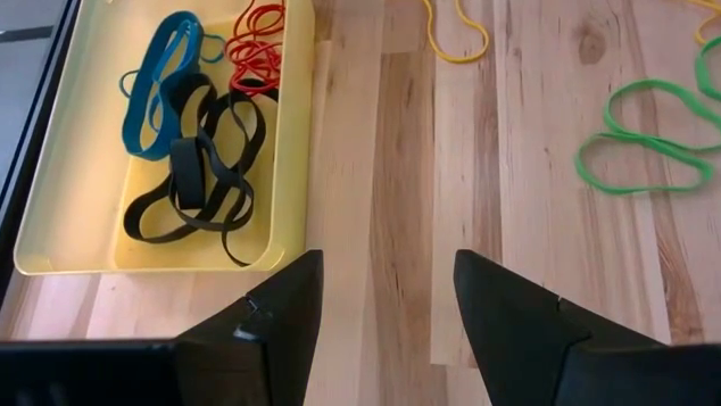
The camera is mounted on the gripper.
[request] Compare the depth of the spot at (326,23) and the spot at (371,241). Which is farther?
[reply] the spot at (326,23)
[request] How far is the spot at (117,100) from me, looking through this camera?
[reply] 32.3 centimeters
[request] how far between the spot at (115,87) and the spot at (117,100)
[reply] 1.2 centimeters
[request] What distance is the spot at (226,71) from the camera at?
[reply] 32.9 centimeters
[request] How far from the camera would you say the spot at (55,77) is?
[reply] 35.6 centimeters
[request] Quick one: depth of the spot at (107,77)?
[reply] 31.7 centimeters
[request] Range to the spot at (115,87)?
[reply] 32.3 centimeters
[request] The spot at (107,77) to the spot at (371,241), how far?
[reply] 27.0 centimeters
